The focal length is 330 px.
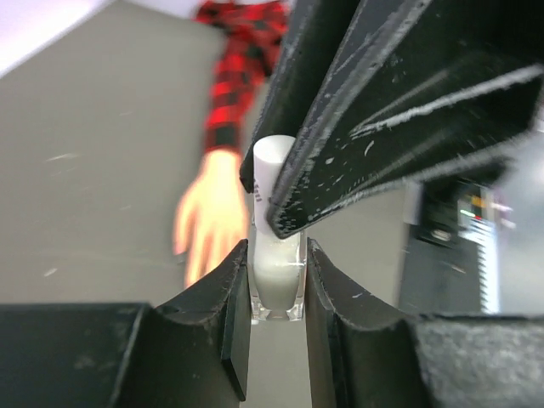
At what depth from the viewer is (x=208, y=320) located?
0.211 feet

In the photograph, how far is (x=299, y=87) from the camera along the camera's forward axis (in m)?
0.094

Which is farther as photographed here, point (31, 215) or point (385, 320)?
point (31, 215)

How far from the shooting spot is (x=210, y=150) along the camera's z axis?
464 millimetres

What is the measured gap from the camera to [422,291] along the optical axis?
42.9 cm

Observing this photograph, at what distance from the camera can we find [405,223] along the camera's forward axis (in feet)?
1.608

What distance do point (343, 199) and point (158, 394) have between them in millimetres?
72

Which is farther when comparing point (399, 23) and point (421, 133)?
point (421, 133)

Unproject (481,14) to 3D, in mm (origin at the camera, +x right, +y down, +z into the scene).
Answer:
(49, -46, 79)

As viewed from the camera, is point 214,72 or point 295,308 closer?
point 295,308

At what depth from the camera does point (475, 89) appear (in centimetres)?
8.5

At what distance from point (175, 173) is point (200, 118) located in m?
0.124

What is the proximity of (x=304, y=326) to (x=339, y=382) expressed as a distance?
34.7cm

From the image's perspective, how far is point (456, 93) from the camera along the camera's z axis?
0.282 feet

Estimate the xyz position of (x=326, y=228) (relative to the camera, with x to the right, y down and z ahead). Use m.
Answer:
(0.071, 0.033, 0.467)

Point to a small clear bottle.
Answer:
(276, 275)

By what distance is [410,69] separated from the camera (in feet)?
0.264

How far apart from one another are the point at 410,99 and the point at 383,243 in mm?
405
